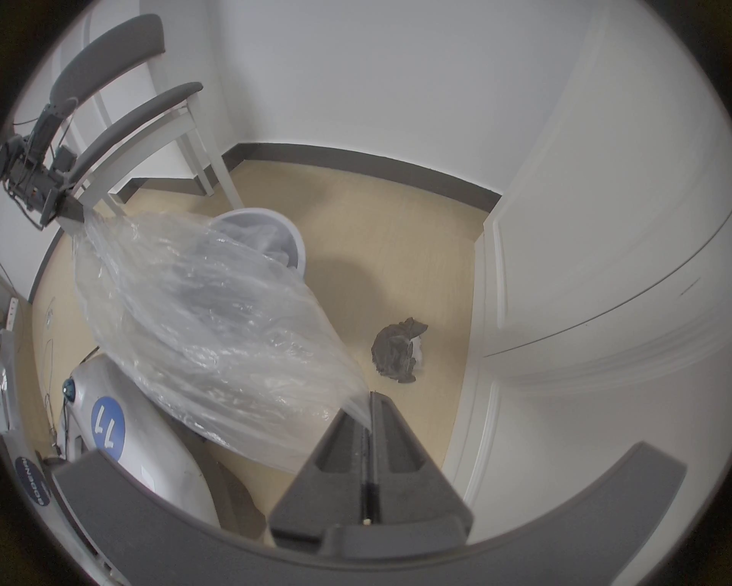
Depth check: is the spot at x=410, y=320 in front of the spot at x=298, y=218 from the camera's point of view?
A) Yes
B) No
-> A
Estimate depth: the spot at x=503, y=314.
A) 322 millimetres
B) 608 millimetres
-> A
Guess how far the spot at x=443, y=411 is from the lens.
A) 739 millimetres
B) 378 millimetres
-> B
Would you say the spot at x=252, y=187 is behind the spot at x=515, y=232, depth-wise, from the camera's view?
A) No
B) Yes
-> B
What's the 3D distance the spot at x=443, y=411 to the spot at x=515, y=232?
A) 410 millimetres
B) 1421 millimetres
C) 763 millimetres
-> A
